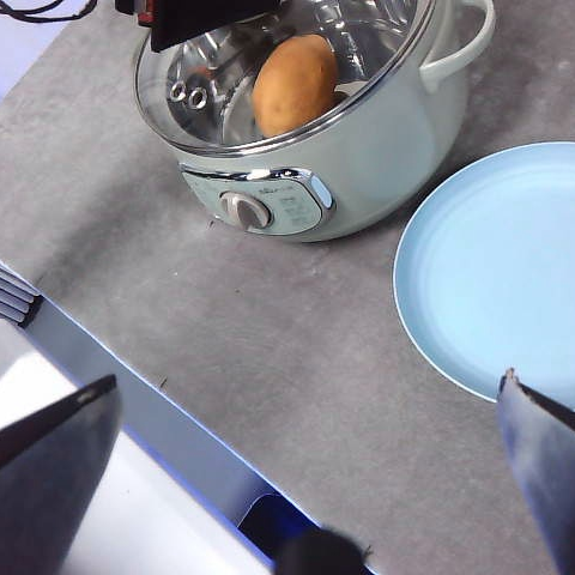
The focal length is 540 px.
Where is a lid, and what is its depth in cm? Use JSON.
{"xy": [194, 84], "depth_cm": 46.3}
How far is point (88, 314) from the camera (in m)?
0.532
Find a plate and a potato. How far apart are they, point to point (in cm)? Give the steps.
Plate: at (539, 264), depth ≈ 38.4 cm
Potato: at (295, 84), depth ≈ 41.5 cm
Difference in the image plane ≈ 22.3 cm
Depth difference = 41.5 - 38.4 = 3.1 cm
Total distance = √(difference in the image plane² + depth difference²) = √(22.3² + 3.1²) = 22.5 cm
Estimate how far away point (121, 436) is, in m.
0.472
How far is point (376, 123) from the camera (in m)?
0.355
